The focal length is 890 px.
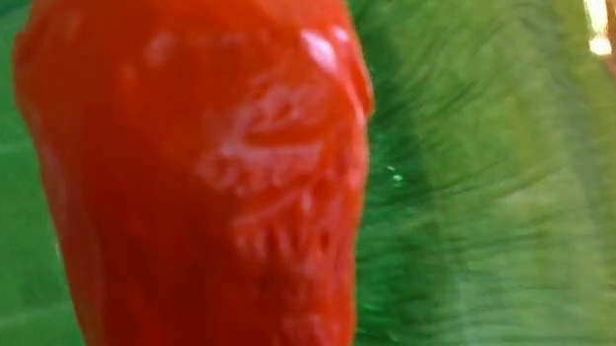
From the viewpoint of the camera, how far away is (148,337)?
86 mm

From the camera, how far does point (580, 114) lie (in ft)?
0.75

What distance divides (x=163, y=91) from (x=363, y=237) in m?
0.16

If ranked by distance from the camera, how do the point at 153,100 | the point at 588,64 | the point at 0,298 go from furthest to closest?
the point at 588,64 → the point at 0,298 → the point at 153,100

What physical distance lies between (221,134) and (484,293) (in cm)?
16.9

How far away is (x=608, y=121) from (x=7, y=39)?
0.477 ft

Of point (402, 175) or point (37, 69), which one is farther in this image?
point (402, 175)

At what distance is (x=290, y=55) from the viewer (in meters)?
0.08

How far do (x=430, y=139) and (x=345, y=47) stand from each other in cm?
15.7

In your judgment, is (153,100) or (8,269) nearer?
(153,100)

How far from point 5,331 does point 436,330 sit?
11.0 centimetres

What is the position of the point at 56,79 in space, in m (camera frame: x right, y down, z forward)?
(-0.023, -0.009, 0.081)

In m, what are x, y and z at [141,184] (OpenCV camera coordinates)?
(-0.015, 0.001, 0.080)

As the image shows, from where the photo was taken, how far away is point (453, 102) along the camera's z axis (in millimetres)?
242

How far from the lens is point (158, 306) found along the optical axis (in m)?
0.09

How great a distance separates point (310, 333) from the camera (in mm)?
89

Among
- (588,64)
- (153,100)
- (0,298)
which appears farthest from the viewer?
(588,64)

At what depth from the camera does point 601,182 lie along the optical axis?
22.7 cm

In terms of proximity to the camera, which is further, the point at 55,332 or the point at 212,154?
the point at 55,332

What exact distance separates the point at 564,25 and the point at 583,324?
0.07m

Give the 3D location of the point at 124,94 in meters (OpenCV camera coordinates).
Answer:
(-0.016, -0.007, 0.079)

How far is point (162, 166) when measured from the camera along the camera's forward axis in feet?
0.26

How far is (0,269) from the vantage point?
19.9 centimetres
